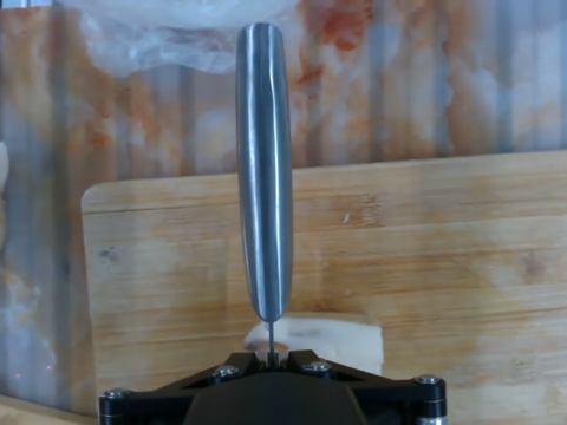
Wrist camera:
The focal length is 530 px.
Query: From the viewpoint of this shot, is the point at x=85, y=322 under 210 mm away?
A) Yes
B) No
Result: B)
Query: Tell me the distance between the camera and the point at x=436, y=344.
A) 579 mm
B) 323 mm
C) 180 mm
D) 101 mm
Result: B)
Query: Distance from camera to the point at x=515, y=98: does it exceed 450 mm?
A) Yes
B) No
Result: B)
